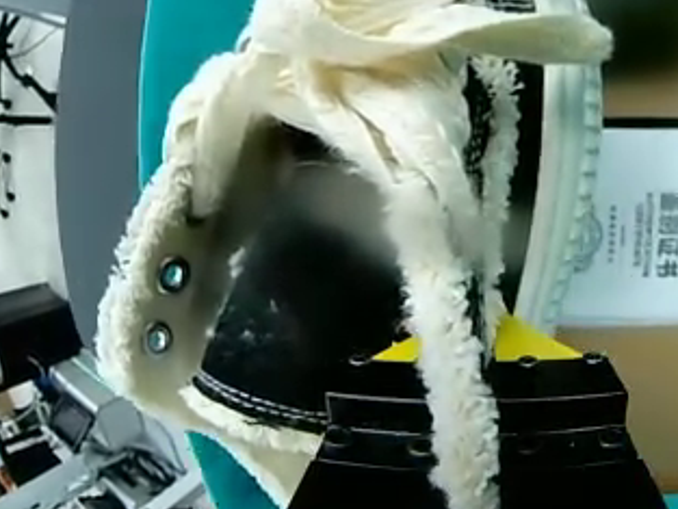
distance camera to the white card @ (648,222) = 0.198 meters
range the spot at (468,507) to the white card @ (648,222) = 0.201 meters
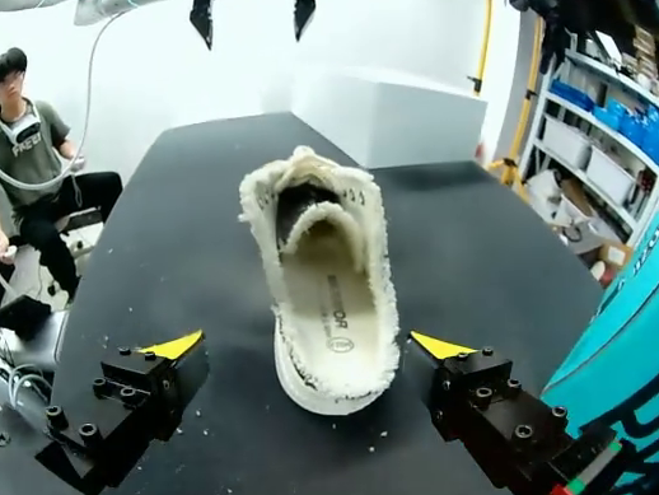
distance camera to the spot at (419,346) = 0.095 meters
range the spot at (375,346) to the shoe @ (328,271) = 0.070 meters
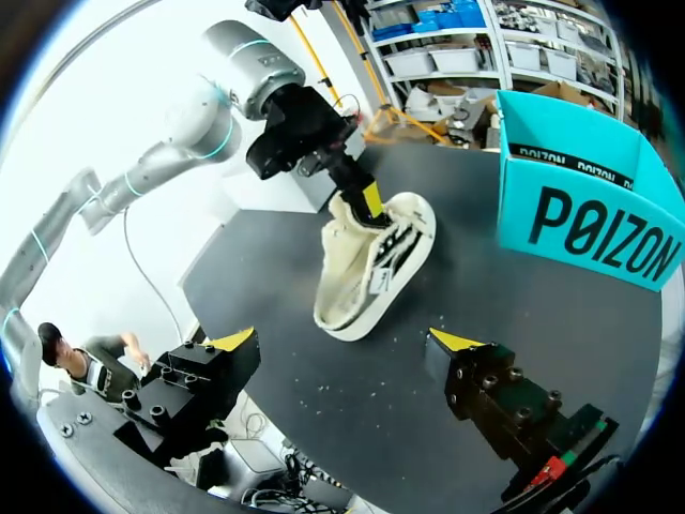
distance camera to the shoe @ (369,268) = 0.260 meters
range the spot at (386,148) to the shoe @ (369,268) = 0.461 meters
